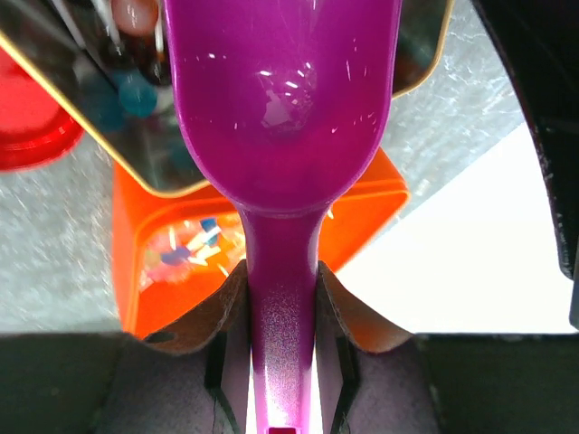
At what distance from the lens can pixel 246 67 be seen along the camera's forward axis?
95mm

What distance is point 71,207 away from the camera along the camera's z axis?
205 mm

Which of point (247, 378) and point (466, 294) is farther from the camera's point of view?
point (466, 294)

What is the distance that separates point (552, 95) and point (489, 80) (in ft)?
0.789

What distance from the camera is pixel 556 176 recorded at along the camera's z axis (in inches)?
3.09

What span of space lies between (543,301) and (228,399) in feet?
1.417

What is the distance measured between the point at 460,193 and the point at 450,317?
16.1 cm

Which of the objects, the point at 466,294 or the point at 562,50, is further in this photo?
the point at 466,294

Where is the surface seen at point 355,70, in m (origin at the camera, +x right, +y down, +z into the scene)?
(0.019, -0.040, 0.097)

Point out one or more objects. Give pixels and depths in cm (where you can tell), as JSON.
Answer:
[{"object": "orange bin", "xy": [125, 261]}, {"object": "purple scoop", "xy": [280, 99], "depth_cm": 9.9}]

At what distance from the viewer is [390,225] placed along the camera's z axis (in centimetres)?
48.4

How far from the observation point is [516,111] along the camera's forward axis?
34.5cm

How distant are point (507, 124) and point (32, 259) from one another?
433 millimetres

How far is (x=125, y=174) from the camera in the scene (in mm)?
177

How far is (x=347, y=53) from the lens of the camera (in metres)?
0.095

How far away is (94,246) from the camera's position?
0.245m

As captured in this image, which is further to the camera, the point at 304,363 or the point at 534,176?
the point at 534,176

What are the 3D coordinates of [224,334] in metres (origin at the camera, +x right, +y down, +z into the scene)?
(-0.013, 0.024, 0.073)
